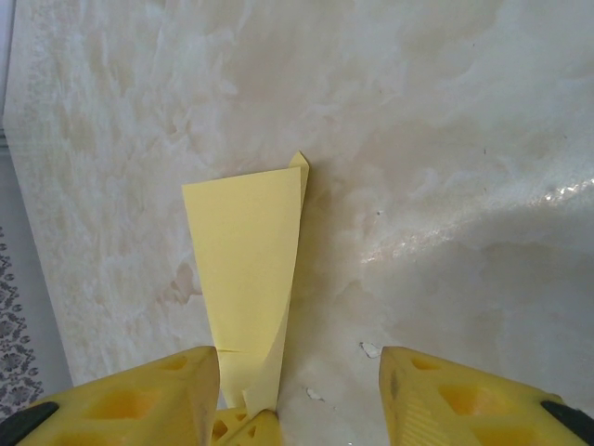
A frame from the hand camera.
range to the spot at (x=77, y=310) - 51 centimetres.
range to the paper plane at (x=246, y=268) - 20 centimetres.
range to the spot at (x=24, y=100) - 53 centimetres.
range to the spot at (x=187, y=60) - 22 centimetres.
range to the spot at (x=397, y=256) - 14 centimetres.
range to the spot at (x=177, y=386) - 7 centimetres.
